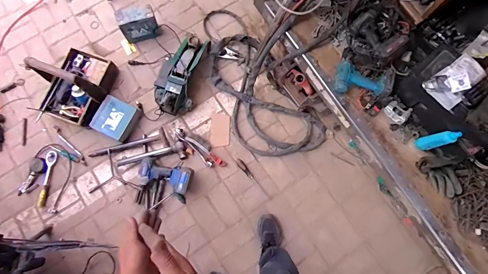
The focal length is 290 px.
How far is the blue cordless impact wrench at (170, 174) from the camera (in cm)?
130.7
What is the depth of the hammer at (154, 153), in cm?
135.6
